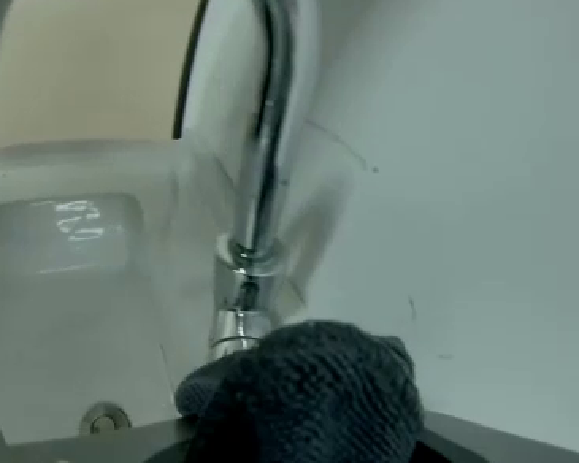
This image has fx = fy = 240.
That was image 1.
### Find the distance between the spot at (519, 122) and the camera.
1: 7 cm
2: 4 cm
1

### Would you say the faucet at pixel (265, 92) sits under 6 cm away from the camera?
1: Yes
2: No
2

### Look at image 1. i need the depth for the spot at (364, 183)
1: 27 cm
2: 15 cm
2

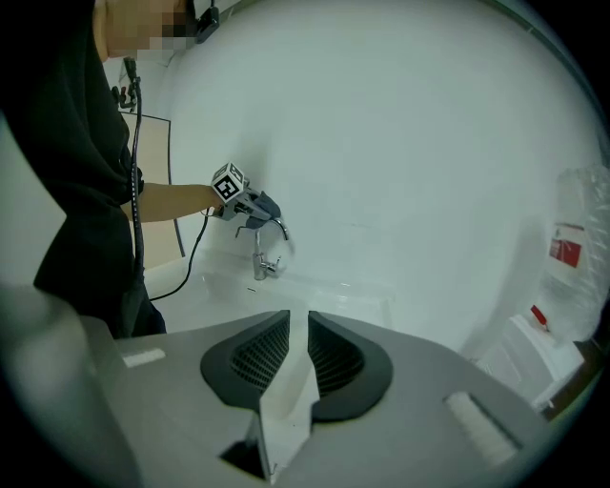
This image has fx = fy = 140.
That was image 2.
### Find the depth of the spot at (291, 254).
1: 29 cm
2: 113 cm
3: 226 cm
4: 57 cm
4

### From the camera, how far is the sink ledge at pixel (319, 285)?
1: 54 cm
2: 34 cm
1

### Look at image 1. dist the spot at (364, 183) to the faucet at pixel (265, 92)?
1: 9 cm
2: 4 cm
1

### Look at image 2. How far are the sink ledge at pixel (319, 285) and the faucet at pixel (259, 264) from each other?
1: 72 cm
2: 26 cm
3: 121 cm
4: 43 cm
2

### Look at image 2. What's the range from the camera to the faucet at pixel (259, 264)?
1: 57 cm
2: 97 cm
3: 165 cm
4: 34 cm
1

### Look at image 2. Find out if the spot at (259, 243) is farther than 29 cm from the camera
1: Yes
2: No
1

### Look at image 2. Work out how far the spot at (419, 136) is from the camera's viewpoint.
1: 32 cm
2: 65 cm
1

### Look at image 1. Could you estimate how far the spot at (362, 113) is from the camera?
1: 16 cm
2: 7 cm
1

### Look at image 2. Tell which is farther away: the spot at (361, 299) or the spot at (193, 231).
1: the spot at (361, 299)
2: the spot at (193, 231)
2

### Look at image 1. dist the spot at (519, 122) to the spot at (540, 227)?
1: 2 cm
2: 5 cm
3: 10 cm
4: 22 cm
2

